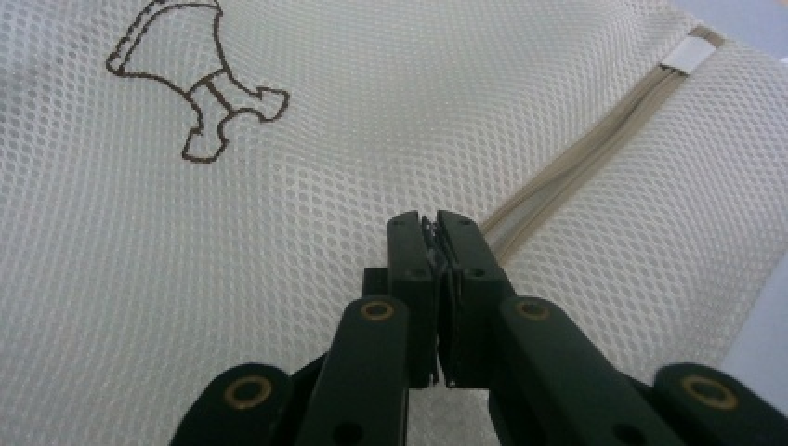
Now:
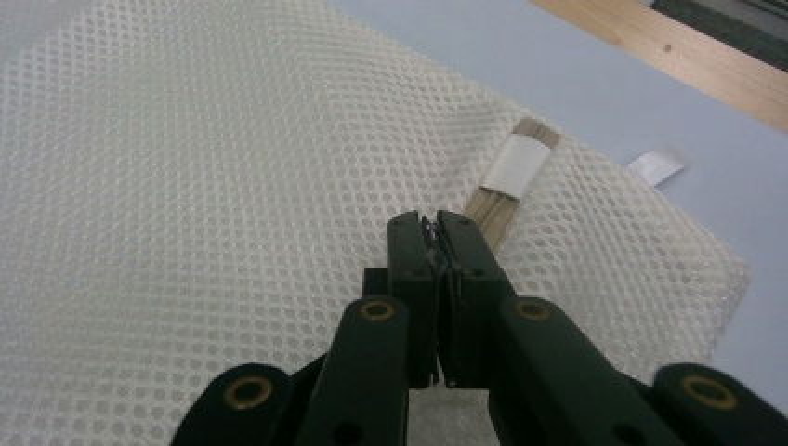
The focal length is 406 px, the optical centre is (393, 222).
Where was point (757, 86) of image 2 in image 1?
out of view
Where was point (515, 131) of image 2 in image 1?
[690, 33]
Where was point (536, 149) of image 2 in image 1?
[707, 45]
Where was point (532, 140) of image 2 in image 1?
[703, 39]
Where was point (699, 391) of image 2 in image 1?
on the gripper
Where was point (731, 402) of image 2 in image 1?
on the gripper
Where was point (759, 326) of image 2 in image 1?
out of view
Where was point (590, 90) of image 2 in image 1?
[740, 21]
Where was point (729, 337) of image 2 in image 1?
out of view
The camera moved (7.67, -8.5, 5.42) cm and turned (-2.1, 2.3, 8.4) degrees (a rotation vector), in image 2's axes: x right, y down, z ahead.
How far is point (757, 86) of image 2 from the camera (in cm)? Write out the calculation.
Same point in image 1: out of view, so can't triangulate
Depth ~ 18.5 cm
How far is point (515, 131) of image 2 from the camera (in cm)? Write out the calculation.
Same point in image 1: (690, 33)
Lens distortion: small
Corrected for the turn = (690, 33) rotated by (2.1, -2.3, -8.4) degrees = (640, -20)
Parallax in y = -20 - 131 = -151 px
Pixels from centre = -20 - 222 = -242 px
Depth = (focal length * move down - pixels from centre * move ahead) / parallax = (406 * (-8.5) - (-242) * 5.42) / (-151) = (-3451 - (-1311.64)) / (-151) = -2139.36 / (-151) = 14.2 cm
